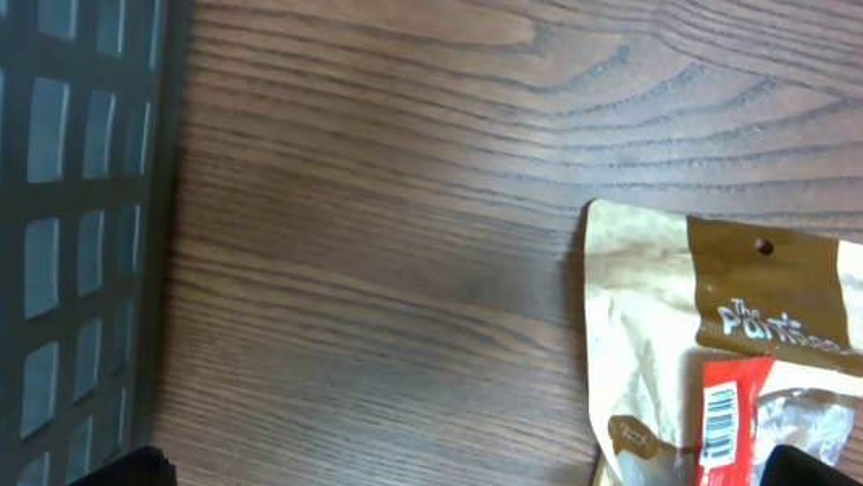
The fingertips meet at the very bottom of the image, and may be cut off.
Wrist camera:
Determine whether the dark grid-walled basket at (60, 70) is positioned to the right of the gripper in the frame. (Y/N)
N
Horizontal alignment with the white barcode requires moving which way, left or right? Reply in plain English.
Right, no doubt.
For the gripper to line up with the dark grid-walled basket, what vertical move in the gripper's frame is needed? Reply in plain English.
Just 0.065 m up.
